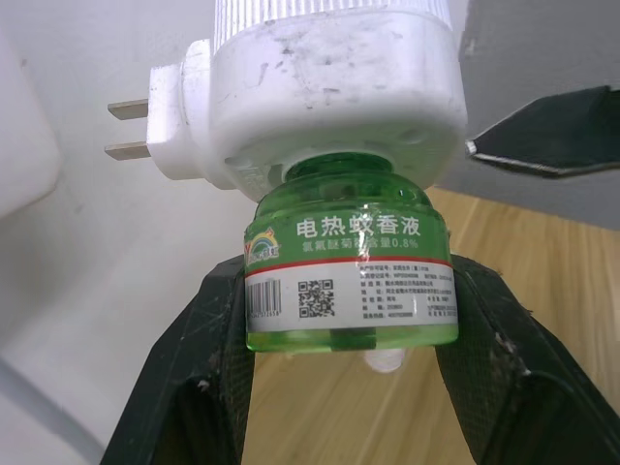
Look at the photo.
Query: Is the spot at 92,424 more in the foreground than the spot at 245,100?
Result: no
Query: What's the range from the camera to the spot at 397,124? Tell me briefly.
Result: The depth is 64mm.
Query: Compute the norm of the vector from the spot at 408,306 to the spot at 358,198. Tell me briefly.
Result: Estimated: 21mm.
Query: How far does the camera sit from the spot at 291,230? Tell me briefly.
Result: 68mm, roughly.
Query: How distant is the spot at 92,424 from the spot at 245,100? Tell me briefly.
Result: Roughly 194mm.
